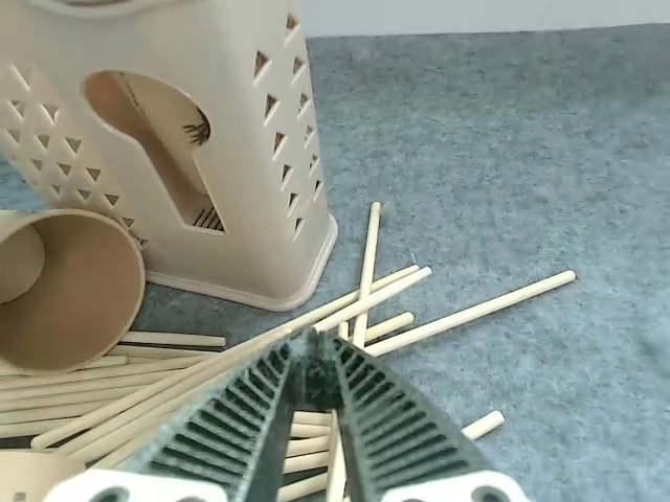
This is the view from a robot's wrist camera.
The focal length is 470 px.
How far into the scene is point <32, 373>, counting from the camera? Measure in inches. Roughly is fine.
8 inches.
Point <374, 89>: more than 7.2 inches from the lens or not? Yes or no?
Yes.
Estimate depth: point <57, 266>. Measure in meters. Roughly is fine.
0.25 meters.
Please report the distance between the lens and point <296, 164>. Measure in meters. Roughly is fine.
0.20 meters.
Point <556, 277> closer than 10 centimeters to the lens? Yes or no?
No.
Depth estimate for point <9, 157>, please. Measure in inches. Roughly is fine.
8 inches.
